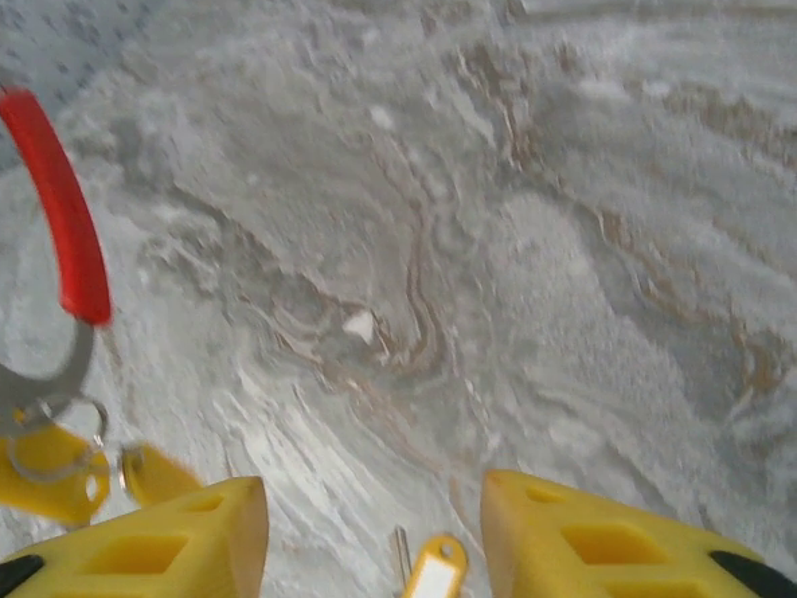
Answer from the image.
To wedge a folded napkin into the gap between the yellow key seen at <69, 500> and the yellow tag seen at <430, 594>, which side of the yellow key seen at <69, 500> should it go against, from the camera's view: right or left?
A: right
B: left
A
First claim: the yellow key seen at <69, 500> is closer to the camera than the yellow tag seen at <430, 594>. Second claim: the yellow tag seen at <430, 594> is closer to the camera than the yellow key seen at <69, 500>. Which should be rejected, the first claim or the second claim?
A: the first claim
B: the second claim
B
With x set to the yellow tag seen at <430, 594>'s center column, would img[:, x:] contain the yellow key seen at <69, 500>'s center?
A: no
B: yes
A
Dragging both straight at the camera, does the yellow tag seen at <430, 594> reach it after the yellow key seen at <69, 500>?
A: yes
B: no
A
